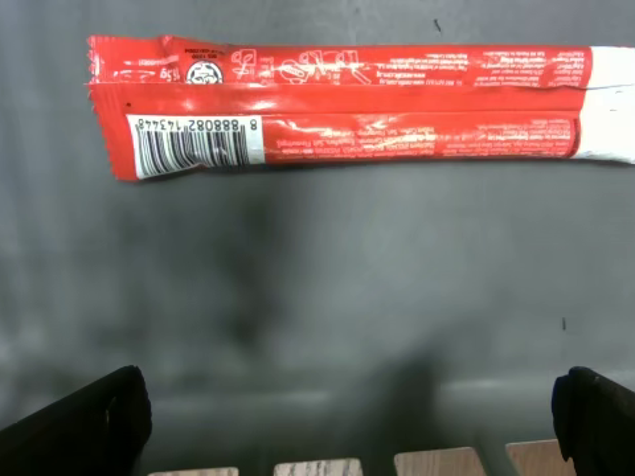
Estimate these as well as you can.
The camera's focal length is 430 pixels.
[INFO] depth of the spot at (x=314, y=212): 5.1 inches
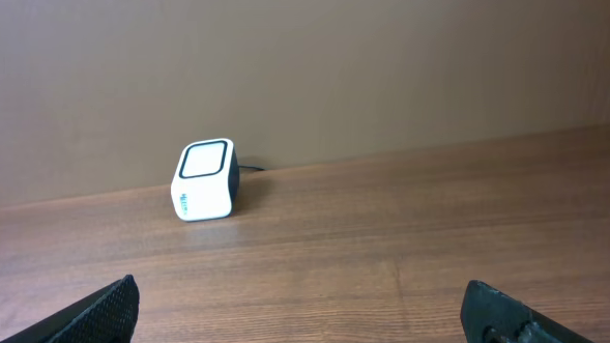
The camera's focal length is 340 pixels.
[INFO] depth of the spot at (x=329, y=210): 19.0 inches
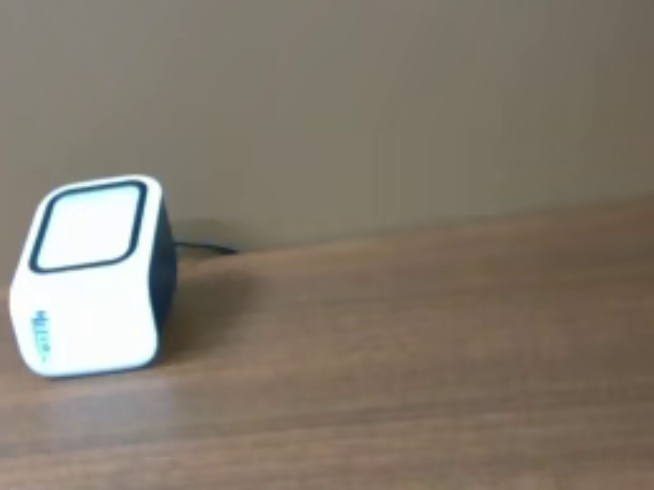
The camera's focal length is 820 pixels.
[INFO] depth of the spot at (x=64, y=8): 22.5 inches
